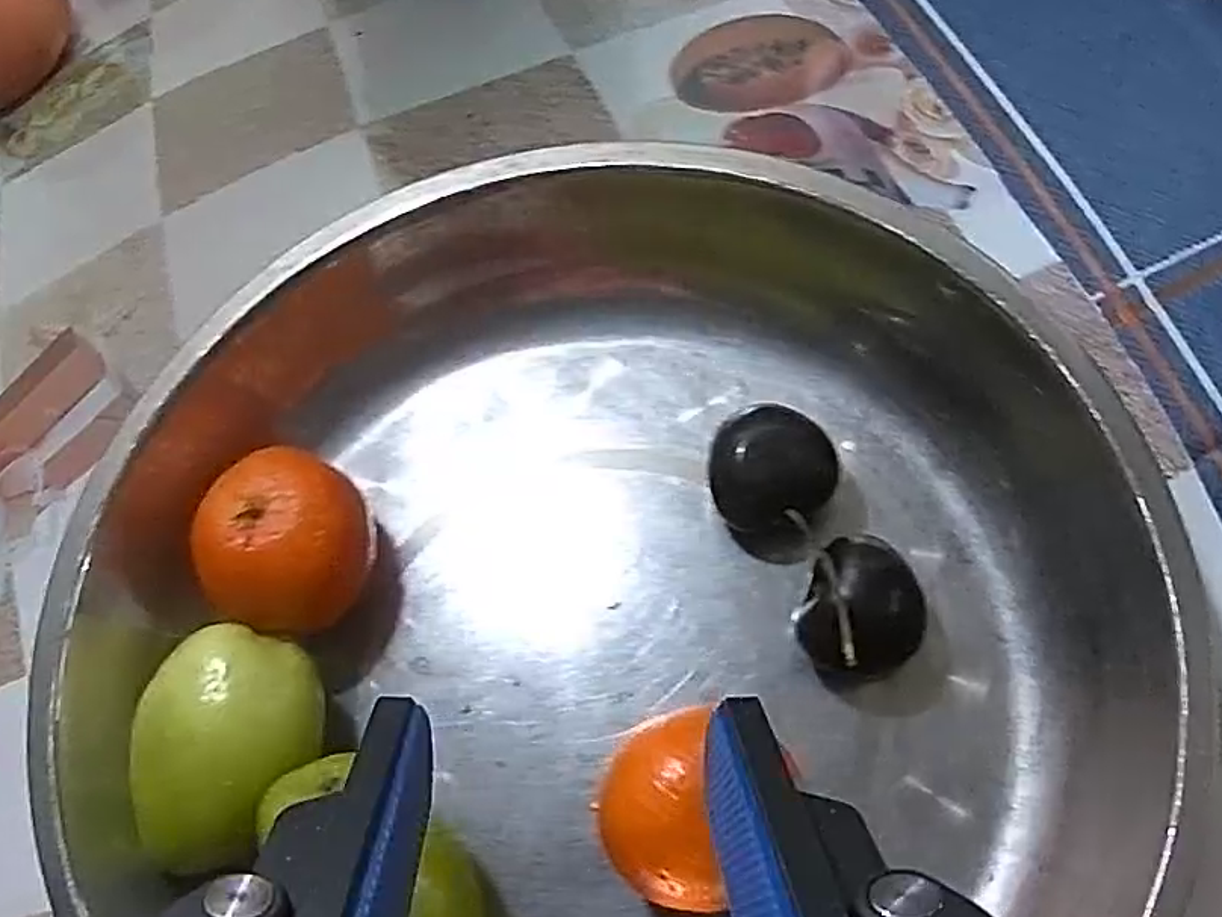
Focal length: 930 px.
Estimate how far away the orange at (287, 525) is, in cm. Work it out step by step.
True size ≈ 3.8 cm
Edges: (254, 626), (311, 454)
Size in the image = √((311 − 254)² + (626 − 454)²) = 181 px
Depth = focal length × true size / size in the image = 930 × 3.8 / 181 = 19.5 cm
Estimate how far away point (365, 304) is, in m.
0.21
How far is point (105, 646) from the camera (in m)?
0.19
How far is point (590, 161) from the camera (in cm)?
19.8
